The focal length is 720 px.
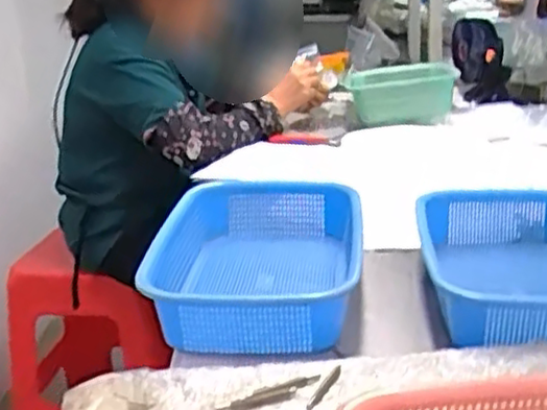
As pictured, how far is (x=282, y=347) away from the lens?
654mm

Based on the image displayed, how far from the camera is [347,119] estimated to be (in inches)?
56.41

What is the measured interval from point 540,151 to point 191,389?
88.7 cm

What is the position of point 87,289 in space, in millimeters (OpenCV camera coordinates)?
(-357, 163, 1444)

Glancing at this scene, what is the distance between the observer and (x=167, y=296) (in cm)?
64.9

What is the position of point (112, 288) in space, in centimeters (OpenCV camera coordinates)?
(-30.6, 15.9, 142.3)

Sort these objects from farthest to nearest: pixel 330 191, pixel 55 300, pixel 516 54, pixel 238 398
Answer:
pixel 516 54
pixel 55 300
pixel 330 191
pixel 238 398

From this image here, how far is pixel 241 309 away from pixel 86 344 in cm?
121.3

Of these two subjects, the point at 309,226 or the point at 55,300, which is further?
the point at 55,300

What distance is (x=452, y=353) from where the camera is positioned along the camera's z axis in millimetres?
585

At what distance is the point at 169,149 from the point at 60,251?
0.361 metres

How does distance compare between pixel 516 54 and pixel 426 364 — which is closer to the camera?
pixel 426 364

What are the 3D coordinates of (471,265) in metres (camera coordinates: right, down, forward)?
(0.237, 0.073, 0.853)

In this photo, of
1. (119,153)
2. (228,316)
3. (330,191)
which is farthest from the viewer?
(119,153)

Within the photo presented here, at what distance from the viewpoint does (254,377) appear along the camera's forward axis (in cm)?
57.3

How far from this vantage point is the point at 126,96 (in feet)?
4.164

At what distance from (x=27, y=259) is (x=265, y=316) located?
0.962 m

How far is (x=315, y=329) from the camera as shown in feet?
2.136

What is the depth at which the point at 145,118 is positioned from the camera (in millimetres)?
1250

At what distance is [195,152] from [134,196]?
185mm

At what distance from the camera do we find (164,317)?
66.4 centimetres

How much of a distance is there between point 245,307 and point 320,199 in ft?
0.821

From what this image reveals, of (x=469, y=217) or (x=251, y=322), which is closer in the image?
(x=251, y=322)
